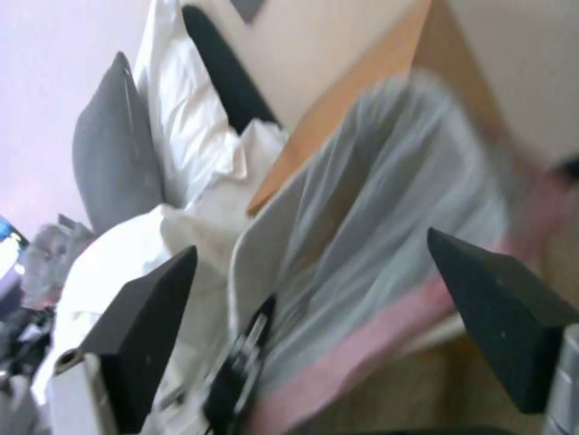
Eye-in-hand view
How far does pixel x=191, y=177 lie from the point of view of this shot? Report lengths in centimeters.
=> 75.7 cm.
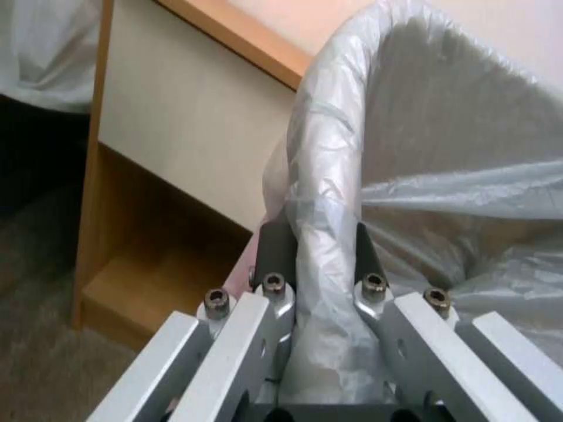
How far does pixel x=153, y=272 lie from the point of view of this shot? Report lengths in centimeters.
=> 54.0 cm.
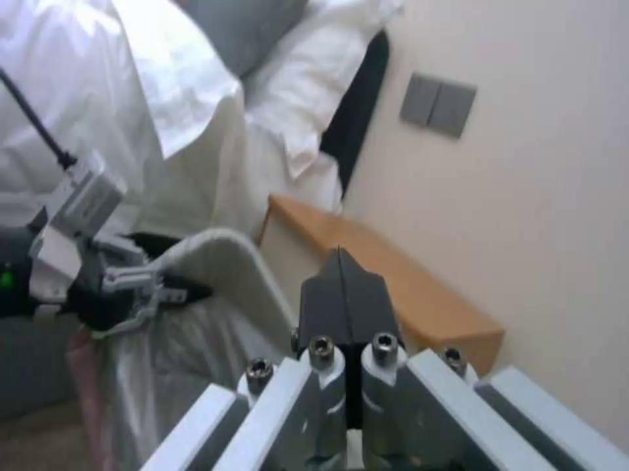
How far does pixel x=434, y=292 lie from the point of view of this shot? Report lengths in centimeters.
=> 61.2 cm.
